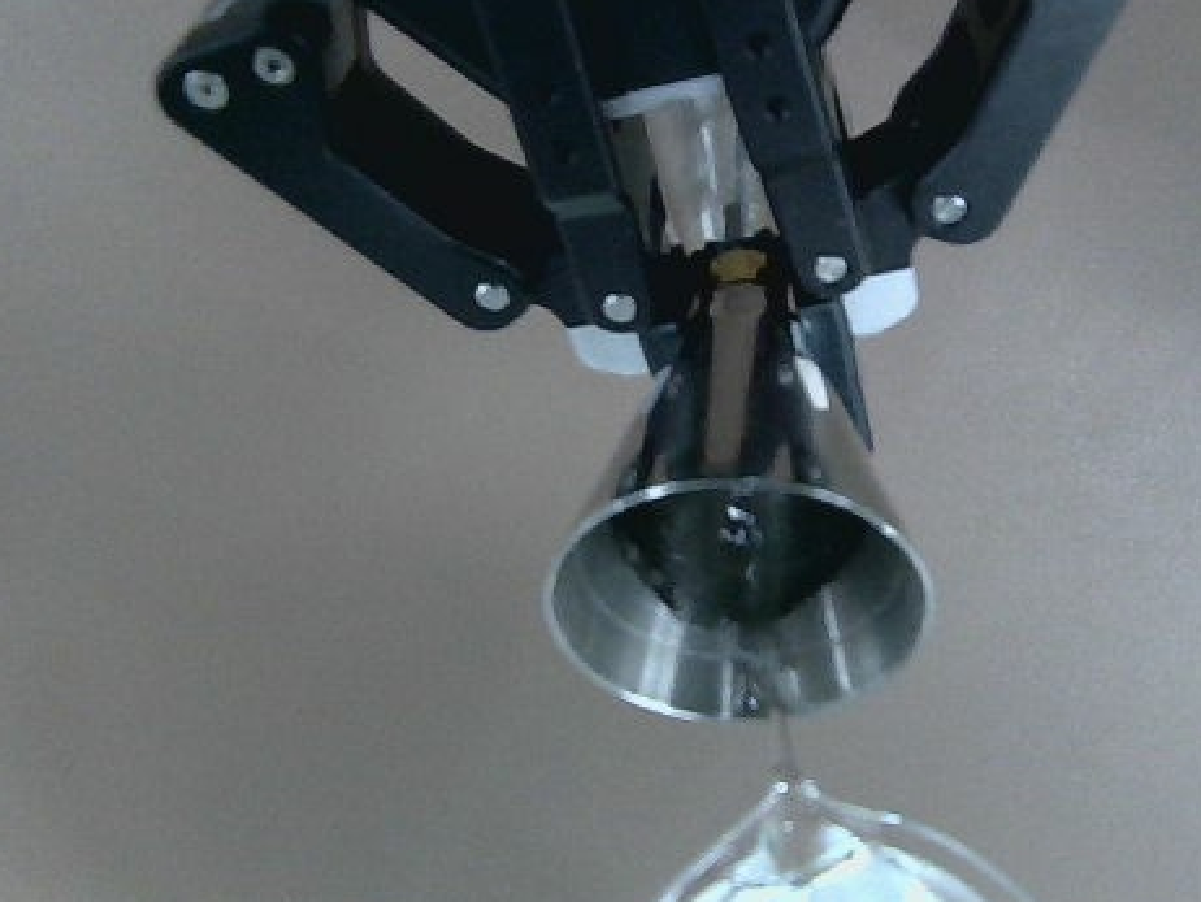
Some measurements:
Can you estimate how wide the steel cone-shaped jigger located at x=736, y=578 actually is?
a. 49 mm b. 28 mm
a
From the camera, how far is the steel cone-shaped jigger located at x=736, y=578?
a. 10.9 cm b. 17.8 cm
b
